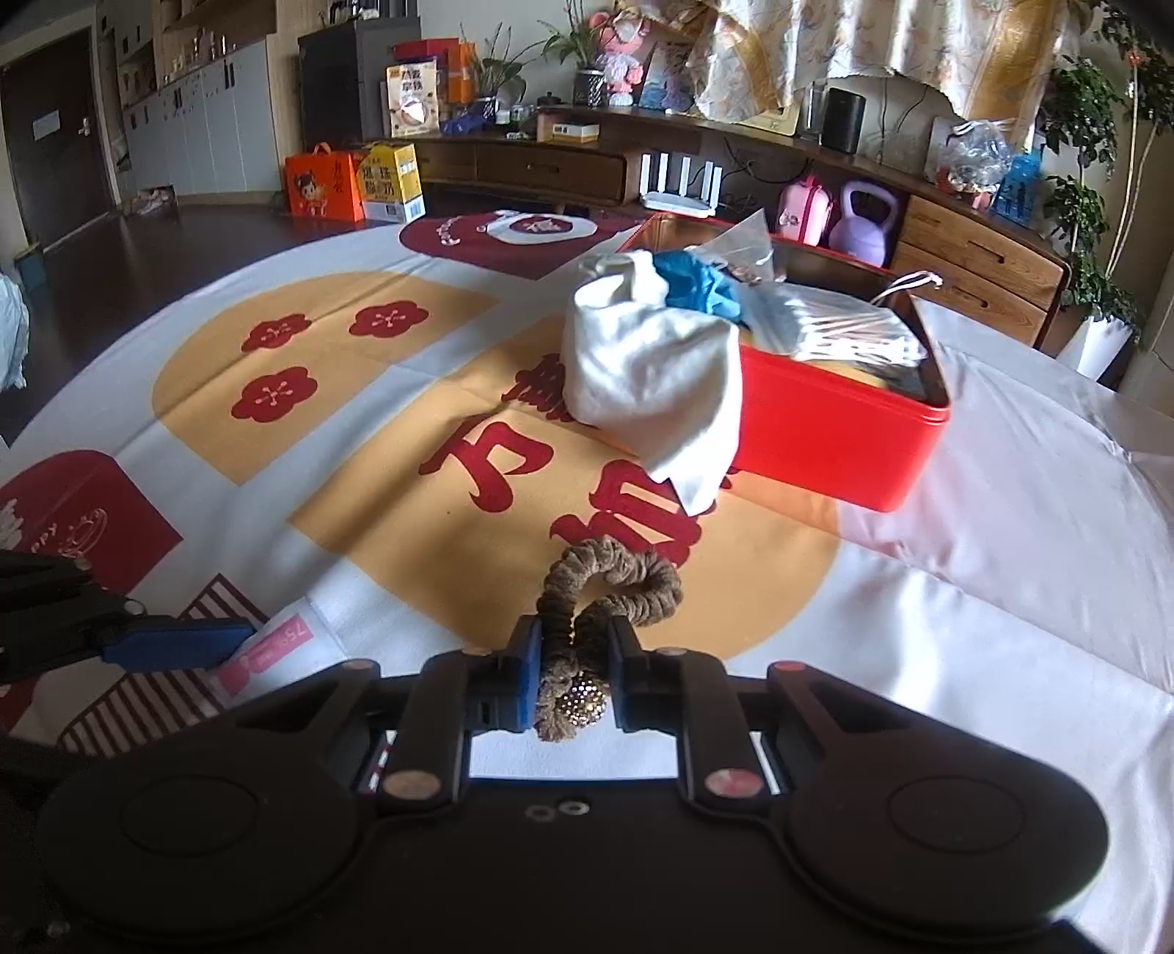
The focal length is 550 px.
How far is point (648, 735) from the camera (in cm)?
16.1
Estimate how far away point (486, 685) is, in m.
0.10
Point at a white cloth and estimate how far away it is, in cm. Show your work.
Position in the image: (654, 372)
Opposite edges: (573, 302), (738, 442)
Size in the image = √((738 - 573)² + (442 - 302)²) = 216 px
Actual size ≈ 9.1 cm
Distance = focal length · actual size / size in the image = 550 · 9.1 / 216 = 23.2 cm
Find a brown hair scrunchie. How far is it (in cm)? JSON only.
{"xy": [572, 687], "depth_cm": 13.1}
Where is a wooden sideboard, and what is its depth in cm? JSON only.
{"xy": [1004, 276], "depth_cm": 102.9}
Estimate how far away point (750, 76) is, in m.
1.22
